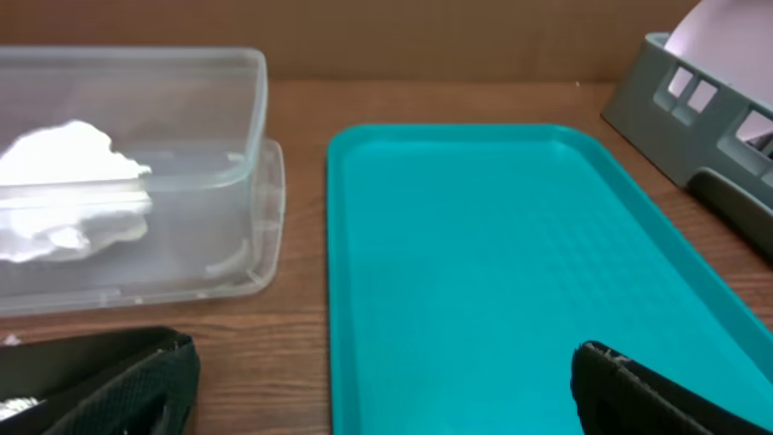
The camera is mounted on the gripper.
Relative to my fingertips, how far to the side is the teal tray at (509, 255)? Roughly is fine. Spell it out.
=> One hundred two millimetres right
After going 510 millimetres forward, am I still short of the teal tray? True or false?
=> False
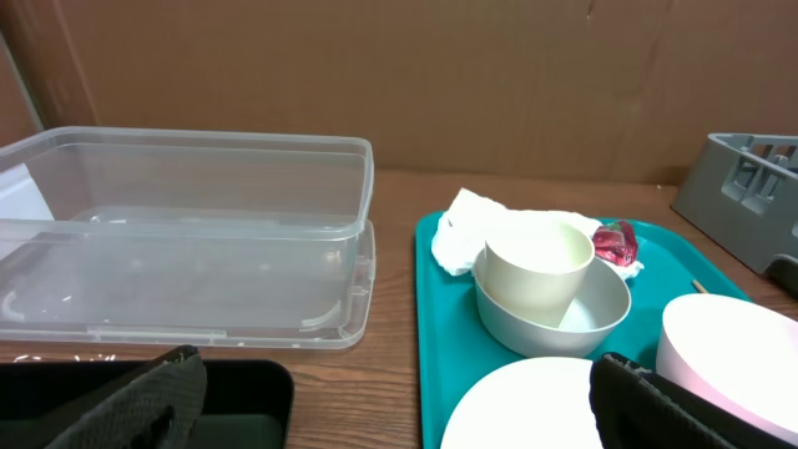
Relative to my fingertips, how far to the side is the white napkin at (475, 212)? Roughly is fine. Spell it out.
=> Eighty-three millimetres right
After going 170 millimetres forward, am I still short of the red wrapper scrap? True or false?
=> True
